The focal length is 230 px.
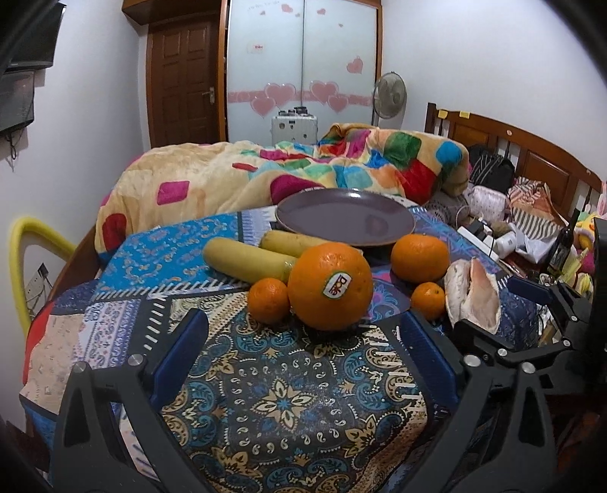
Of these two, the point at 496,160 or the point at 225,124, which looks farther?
the point at 225,124

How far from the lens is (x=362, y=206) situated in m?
0.366

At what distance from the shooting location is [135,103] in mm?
1686

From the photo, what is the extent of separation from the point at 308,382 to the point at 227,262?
0.137 meters

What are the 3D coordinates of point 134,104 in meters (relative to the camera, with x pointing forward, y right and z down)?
(1.657, -1.828, -1.510)

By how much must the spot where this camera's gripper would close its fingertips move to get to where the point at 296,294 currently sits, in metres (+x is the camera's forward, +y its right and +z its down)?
(0.024, -0.005, -0.001)

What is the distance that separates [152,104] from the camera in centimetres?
185.1

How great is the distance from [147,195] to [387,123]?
6.699ft

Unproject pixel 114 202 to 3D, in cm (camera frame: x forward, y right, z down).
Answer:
(50.5, -55.2, -12.1)

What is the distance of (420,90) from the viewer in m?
1.423

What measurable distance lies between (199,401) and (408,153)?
839 mm

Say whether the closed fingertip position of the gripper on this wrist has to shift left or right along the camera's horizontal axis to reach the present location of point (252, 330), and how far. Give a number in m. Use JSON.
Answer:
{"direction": "left", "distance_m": 0.042}

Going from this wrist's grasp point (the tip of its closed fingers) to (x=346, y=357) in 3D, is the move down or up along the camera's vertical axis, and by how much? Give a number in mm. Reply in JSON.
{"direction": "down", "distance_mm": 46}

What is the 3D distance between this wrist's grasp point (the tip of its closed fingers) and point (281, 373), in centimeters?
5.6

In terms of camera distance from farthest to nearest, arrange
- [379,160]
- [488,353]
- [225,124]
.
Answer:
[225,124]
[379,160]
[488,353]

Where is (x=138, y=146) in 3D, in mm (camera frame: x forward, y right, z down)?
(1930, -1839, -1084)

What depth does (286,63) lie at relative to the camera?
5.310 ft

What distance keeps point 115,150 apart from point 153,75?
1.082 m

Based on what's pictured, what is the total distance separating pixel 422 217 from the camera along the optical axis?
13.75 inches

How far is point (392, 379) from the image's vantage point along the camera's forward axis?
0.130m

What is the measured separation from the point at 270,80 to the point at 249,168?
5.226 feet

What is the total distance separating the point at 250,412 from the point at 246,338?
0.063 meters

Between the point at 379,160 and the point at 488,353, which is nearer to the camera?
the point at 488,353

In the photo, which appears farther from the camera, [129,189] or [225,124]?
[225,124]

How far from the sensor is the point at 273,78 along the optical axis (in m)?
1.677

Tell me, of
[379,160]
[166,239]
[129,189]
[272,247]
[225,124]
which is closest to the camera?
[272,247]

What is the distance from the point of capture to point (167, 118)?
2011 millimetres
